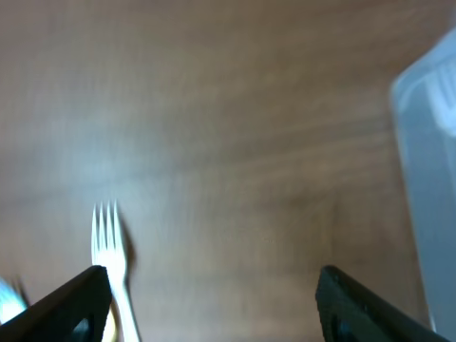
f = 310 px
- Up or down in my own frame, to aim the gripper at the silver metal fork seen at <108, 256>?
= down
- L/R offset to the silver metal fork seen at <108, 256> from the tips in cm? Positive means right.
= -8.9
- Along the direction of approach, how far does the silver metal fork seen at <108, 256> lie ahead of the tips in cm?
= 12.7
